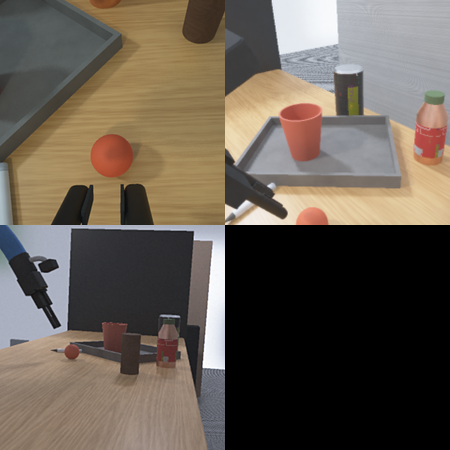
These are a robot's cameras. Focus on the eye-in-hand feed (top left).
Operator: From where this photo was taken, how far away is the ball at <111, 155>?
Robot: Looks like 19.1 cm.
Operator: The tray at <25, 71> is how far from the camera?
Robot: 28.8 cm or so.
Operator: What distance separates the pen at <5, 207> from the camera?
Robot: Approximately 21.0 cm.
Operator: What's the as-the-crow-flies distance from the cylinder at <207, 4> to the pen at <5, 207>?
Robot: It's about 28.2 cm.
Operator: Is the cylinder at <207, 4> nearer the camera than the surface at <25, 75>, or is it the reverse?
Robot: The cylinder at <207, 4> is closer to the camera.
Operator: How far does the surface at <183, 26> lie from the point of view of this shot?
Robot: It's about 28.4 cm away.
